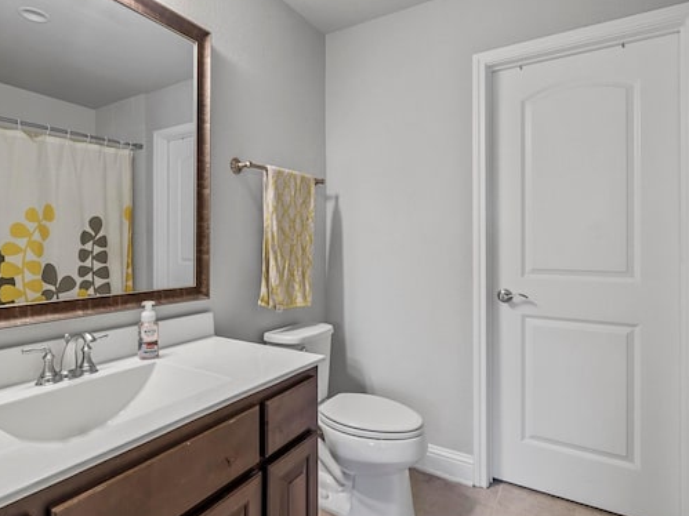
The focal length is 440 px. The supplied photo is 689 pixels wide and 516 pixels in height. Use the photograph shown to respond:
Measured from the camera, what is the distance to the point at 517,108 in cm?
203

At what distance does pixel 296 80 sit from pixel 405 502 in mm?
1953

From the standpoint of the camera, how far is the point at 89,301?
1228 mm

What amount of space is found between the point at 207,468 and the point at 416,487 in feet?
4.70

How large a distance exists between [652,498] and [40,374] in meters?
2.21

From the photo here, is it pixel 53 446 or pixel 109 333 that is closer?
pixel 53 446

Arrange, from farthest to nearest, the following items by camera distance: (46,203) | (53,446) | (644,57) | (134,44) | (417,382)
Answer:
(417,382)
(644,57)
(134,44)
(46,203)
(53,446)

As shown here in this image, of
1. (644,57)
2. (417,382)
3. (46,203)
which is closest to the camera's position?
(46,203)

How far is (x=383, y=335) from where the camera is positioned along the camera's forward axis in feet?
7.60

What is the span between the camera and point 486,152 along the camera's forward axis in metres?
2.02

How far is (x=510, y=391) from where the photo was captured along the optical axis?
2093 mm

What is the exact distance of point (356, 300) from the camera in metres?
2.38

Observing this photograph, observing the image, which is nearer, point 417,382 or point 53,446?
point 53,446

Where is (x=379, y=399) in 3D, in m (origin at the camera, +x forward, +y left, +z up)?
(1.96, -0.15, -0.62)

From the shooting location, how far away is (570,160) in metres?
1.93

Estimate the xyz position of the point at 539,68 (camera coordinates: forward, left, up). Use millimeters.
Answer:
(1972, -846, 831)

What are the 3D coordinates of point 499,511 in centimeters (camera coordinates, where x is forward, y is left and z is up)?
(191, -64, -106)

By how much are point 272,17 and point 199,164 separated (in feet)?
2.91

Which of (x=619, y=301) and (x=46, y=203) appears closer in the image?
(x=46, y=203)

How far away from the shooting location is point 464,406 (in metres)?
2.11

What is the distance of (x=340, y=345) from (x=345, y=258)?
481 mm

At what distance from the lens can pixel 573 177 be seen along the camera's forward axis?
1.93 metres

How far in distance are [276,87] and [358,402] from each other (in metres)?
1.47
